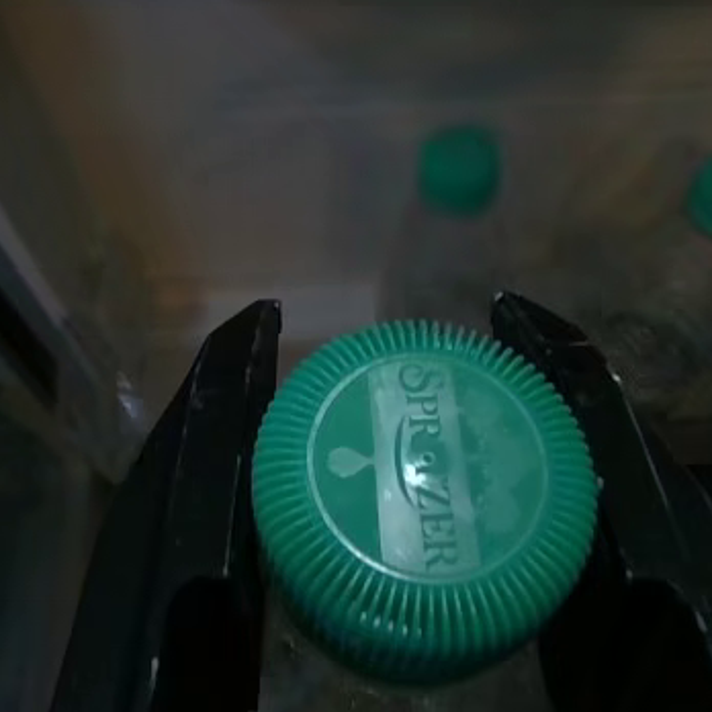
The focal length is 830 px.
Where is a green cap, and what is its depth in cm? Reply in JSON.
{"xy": [424, 475], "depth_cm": 6.9}
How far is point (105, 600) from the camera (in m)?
0.066
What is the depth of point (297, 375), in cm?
7.6
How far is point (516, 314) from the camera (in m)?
0.098
